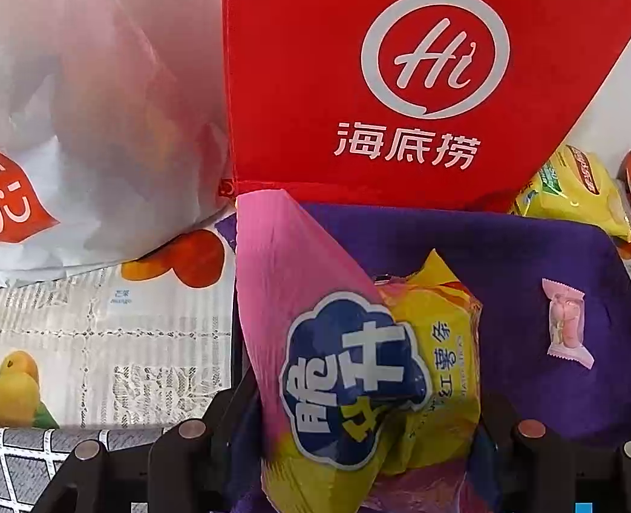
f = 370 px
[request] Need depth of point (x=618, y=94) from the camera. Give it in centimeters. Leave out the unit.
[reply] 29.2
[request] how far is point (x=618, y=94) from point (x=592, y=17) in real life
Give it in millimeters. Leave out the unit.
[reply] 261
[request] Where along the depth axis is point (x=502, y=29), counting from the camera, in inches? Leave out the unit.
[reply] 5.9
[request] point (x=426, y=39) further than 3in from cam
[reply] Yes.
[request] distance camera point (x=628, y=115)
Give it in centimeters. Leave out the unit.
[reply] 31.4
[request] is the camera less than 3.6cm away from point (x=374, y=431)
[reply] No.
